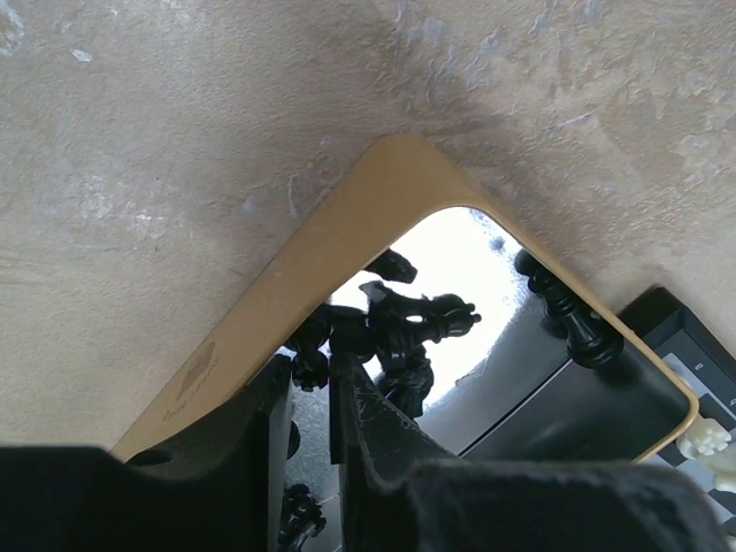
1. What depth would a depth sensor at the camera report for the spot at (518, 147) in centimetres?
approx. 15.0 cm
2. Which one is closer to the lens, the spot at (584, 296) or the spot at (232, 503), in this image?
the spot at (232, 503)
3. What's the camera's distance to the spot at (168, 158) in centimetres?
approx. 13.2 cm
